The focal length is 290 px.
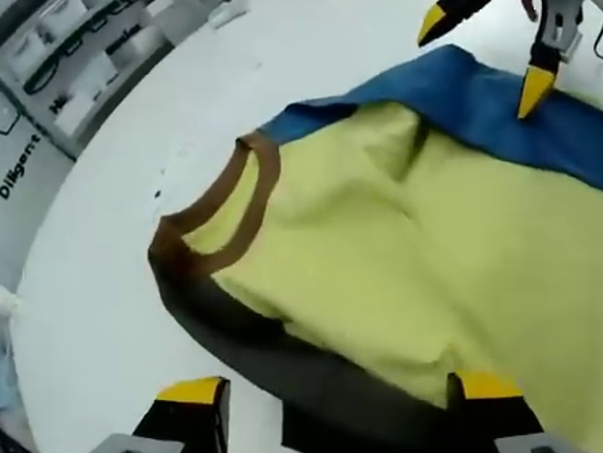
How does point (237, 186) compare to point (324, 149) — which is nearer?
point (324, 149)

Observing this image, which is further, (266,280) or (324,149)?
(324,149)

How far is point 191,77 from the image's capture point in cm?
46.4

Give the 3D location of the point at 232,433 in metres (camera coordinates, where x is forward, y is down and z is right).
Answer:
(0.138, 0.123, -0.046)

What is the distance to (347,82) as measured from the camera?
0.853 ft

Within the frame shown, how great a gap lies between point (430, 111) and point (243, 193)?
0.149 m

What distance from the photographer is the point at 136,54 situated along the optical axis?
5.121ft

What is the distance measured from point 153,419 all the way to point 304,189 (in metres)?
0.160

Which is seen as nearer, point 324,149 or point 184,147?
point 324,149

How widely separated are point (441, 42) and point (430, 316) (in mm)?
305

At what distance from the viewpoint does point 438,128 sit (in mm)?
177

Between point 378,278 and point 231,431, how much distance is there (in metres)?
0.130

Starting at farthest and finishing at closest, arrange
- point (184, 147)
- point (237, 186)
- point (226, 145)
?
point (184, 147)
point (226, 145)
point (237, 186)

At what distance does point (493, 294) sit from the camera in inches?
4.76

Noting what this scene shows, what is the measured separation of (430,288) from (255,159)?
16.9 cm

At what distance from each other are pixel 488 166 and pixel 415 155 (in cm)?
5.1

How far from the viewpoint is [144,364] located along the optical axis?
18.8 cm

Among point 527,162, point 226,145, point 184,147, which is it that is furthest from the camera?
point 184,147

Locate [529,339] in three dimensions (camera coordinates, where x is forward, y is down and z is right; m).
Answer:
(0.102, 0.055, 0.113)

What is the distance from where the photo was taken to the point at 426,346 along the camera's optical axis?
0.119 metres

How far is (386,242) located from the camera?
0.507 ft

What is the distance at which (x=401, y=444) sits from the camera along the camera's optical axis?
0.085 m

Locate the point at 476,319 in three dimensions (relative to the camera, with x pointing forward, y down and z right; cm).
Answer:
(11.8, 4.5, 8.6)
